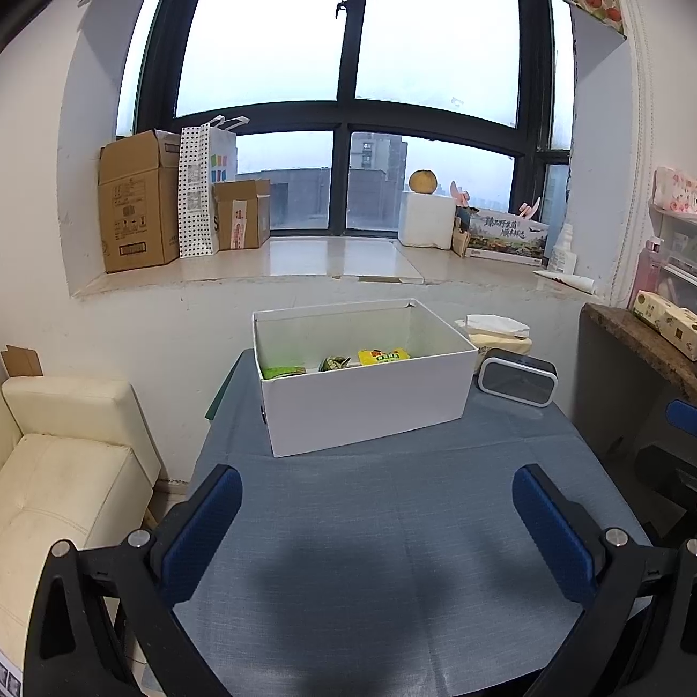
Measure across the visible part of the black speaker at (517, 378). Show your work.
True span ≈ 8.1 cm
Edge pixels: (511, 400), (524, 354)
Span in the image = √((524 − 511)² + (400 − 354)²) = 48 px
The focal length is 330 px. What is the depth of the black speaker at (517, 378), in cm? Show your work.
Distance from the camera = focal length × true span / span in the image = 330 × 8.1 / 48 = 55.7 cm
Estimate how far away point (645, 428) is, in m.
1.09
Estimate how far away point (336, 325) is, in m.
0.55
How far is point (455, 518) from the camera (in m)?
0.34
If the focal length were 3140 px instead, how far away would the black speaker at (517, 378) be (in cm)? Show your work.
Distance from the camera = focal length × true span / span in the image = 3140 × 8.1 / 48 = 529.9 cm
